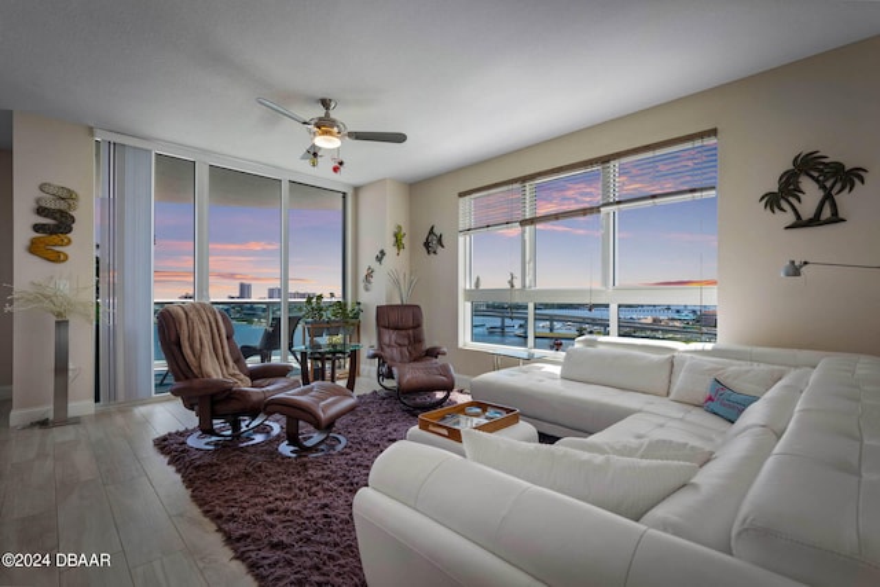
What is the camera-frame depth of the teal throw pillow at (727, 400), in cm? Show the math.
Edges: (711, 381), (756, 401)
Actual size across the line of sight ≈ 28.3 cm
Size in the image = √((756 − 711)² + (401 − 381)²) = 49 px
Focal length ≈ 390 px
Depth = focal length × actual size / size in the image = 390 × 28.3 / 49 = 225.2 cm
